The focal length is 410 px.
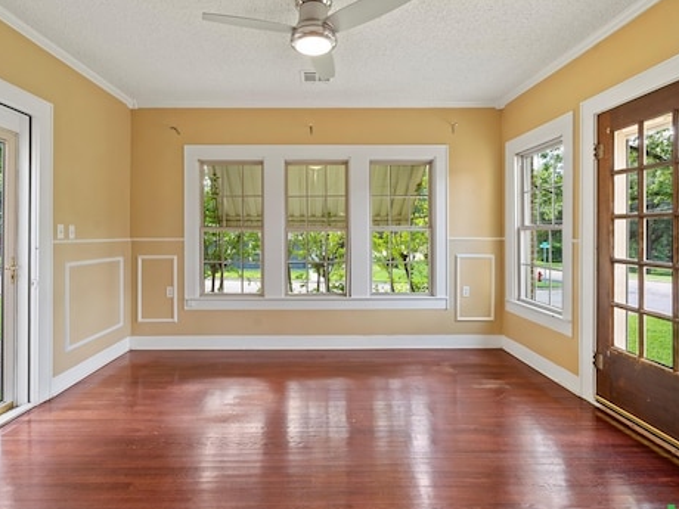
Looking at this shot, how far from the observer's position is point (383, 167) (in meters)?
4.38

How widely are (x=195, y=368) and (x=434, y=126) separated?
3.34 m

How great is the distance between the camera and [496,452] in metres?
2.38

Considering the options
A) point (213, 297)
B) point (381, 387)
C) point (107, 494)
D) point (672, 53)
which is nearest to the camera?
point (107, 494)

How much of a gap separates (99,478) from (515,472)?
2.08 meters

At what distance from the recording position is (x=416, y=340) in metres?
4.37

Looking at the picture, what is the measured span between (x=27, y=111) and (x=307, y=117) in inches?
94.9

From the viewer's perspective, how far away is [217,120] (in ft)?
13.5

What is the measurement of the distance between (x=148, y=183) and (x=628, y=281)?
418 centimetres

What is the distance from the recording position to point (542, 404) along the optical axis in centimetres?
304

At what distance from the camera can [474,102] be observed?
4.26m

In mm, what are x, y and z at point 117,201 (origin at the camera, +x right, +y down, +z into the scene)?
(-2159, -519, 3833)

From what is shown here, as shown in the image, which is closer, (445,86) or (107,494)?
(107,494)

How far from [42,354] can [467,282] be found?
3.82m

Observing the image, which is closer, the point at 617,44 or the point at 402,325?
the point at 617,44

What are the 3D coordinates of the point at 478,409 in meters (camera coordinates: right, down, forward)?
(0.94, 1.05, 2.93)

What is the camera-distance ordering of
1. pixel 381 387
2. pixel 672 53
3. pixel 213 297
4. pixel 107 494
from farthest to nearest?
1. pixel 213 297
2. pixel 381 387
3. pixel 672 53
4. pixel 107 494

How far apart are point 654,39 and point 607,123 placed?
1.81 ft

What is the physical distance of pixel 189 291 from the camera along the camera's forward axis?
4.19m

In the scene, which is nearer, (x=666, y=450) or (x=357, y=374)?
(x=666, y=450)

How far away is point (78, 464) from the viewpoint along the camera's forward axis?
215 centimetres

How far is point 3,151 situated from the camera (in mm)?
2601

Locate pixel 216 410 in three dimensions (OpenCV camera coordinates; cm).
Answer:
(-85, 106, 281)
